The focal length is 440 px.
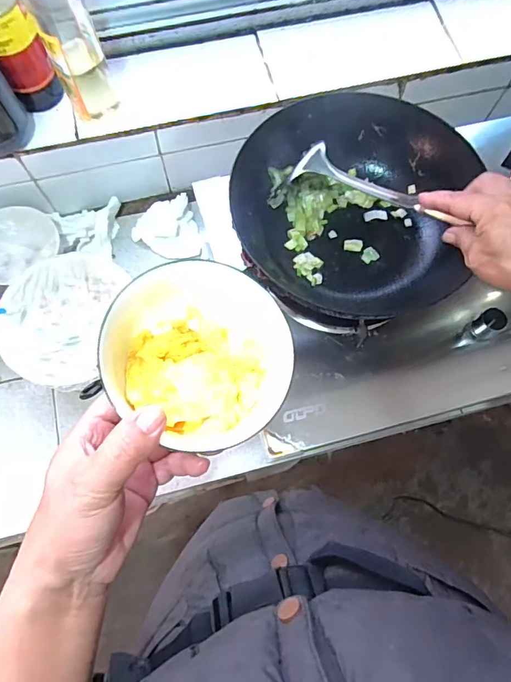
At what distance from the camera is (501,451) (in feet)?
4.542

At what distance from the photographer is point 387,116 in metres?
0.559

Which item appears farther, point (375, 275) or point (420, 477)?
point (420, 477)

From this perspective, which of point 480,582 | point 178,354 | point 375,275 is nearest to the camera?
point 178,354

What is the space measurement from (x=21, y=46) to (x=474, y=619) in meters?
0.742

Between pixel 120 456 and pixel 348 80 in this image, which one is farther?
pixel 348 80

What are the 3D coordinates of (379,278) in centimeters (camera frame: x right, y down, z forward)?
(15.7, -7.9, 55.5)

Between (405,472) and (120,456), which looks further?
(405,472)

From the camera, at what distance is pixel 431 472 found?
1.373m

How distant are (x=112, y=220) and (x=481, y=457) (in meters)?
1.302

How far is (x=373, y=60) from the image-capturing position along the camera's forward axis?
68.0cm

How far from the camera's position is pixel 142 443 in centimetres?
25.2

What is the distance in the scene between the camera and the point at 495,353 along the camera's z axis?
0.598 meters

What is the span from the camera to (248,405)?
1.030 ft

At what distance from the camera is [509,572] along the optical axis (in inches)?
50.93

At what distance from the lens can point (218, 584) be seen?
0.344 metres

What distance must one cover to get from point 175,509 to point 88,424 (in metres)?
1.091

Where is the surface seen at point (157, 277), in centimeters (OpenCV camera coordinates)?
(-7.0, -4.5, 31.3)

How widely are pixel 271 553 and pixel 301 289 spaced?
30.6 cm

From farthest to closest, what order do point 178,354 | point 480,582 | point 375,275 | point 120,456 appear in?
point 480,582 → point 375,275 → point 178,354 → point 120,456

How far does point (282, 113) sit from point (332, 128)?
7.2cm

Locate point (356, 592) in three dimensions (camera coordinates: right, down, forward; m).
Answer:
(0.065, 0.161, 0.282)

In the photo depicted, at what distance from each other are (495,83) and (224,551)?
83.4cm
